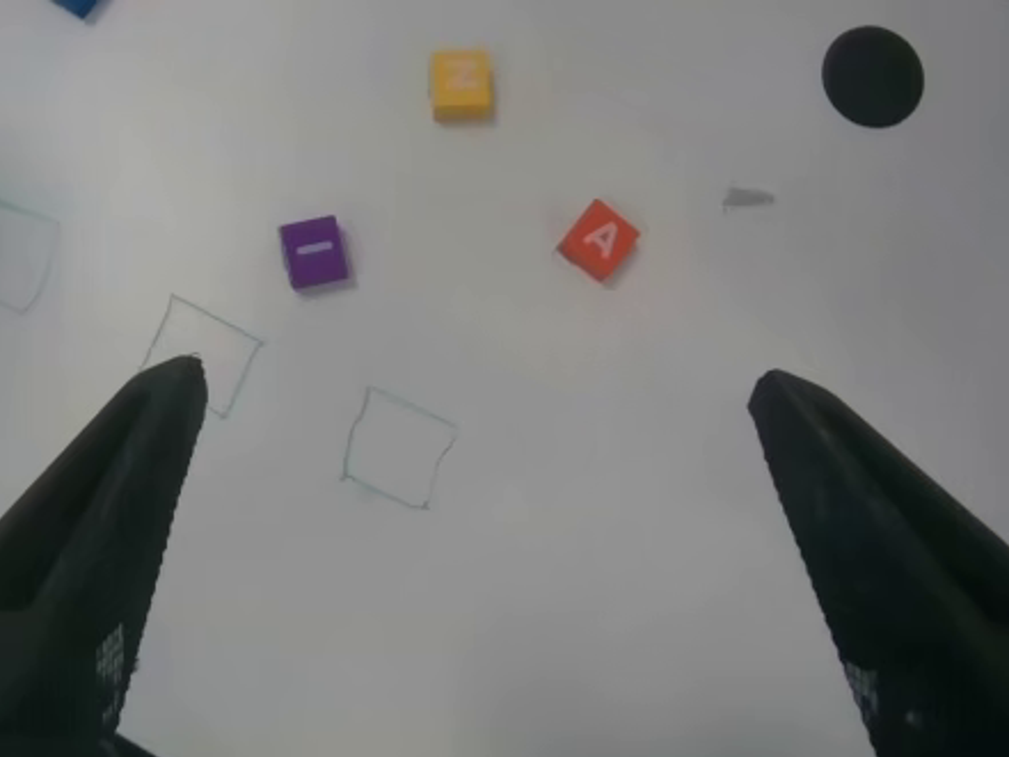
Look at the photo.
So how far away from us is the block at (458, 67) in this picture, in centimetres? 38.2
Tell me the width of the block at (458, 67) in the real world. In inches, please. 1.2
